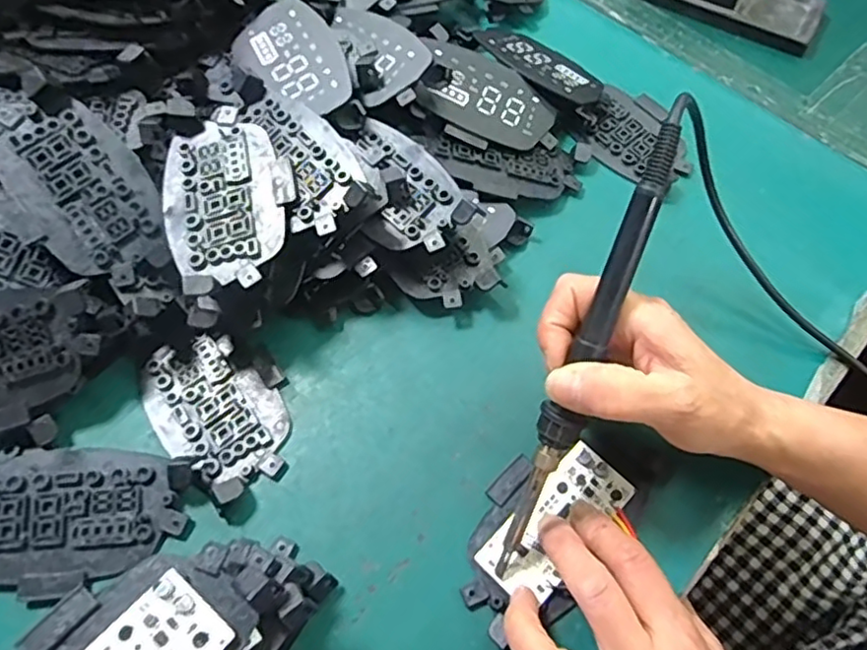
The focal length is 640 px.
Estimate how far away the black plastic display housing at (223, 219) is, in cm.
34.1
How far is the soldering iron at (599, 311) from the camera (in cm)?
28.1
